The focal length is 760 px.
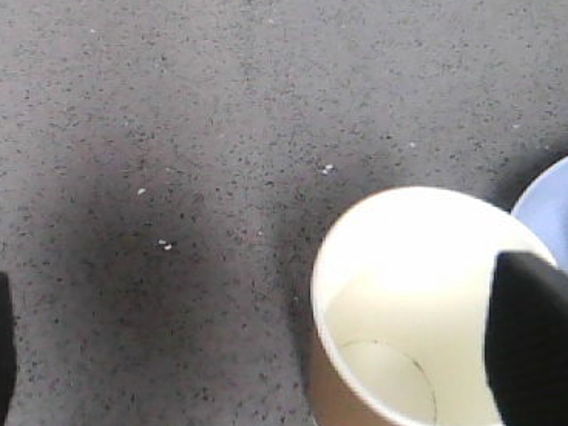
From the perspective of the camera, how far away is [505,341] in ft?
0.387

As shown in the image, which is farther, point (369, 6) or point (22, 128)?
point (369, 6)

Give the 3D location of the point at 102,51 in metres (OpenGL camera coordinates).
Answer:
(-0.116, 0.102, -0.472)

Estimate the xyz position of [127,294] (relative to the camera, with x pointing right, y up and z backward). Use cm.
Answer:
(-8.1, -4.2, -39.6)

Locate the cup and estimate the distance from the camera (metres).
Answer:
[409,326], 0.352 metres

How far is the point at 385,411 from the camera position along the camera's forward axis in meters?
0.249

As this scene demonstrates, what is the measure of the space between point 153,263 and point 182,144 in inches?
3.05

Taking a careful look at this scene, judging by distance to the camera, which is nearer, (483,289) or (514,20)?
(483,289)

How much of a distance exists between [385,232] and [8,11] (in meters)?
0.318

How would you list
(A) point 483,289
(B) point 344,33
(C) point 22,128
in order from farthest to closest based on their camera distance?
(B) point 344,33 > (C) point 22,128 > (A) point 483,289

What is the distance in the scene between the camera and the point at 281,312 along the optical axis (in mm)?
399

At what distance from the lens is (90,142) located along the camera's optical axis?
0.438m

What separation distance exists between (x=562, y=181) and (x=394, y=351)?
0.133 metres

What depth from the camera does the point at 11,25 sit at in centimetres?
47.5

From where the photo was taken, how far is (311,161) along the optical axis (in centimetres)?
44.5

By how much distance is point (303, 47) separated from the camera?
0.489 m

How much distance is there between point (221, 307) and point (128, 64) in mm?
172

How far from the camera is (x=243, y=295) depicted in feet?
1.317
